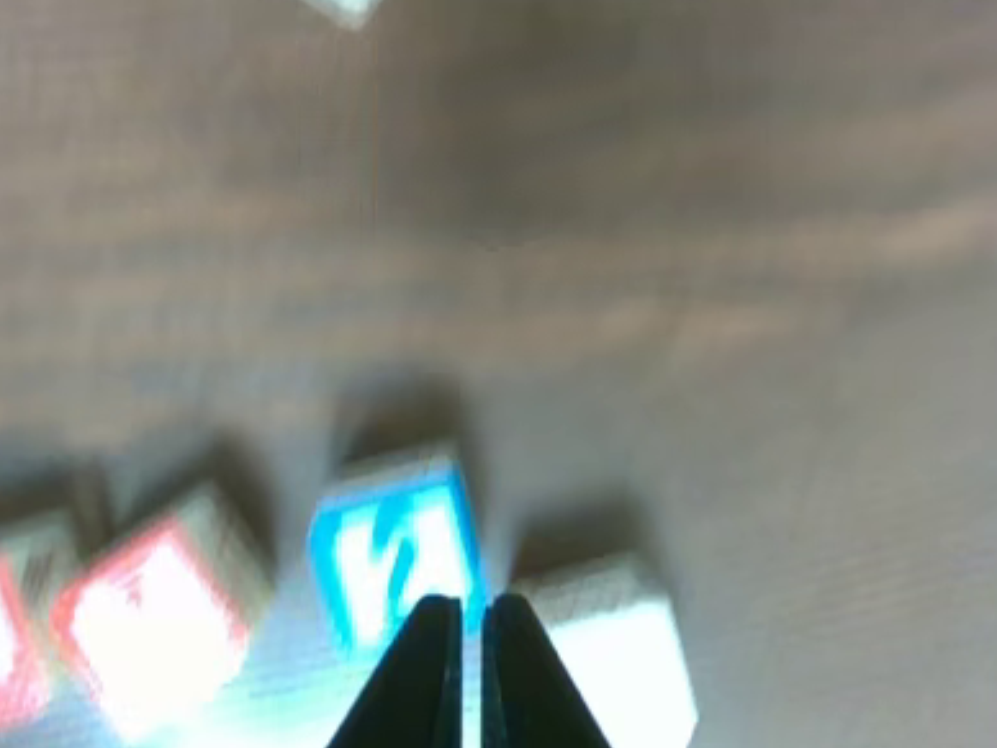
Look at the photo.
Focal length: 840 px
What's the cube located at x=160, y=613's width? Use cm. 4.2
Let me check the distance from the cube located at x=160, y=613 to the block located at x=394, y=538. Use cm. 4.7
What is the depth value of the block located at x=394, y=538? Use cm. 16.0
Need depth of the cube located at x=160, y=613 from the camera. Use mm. 160
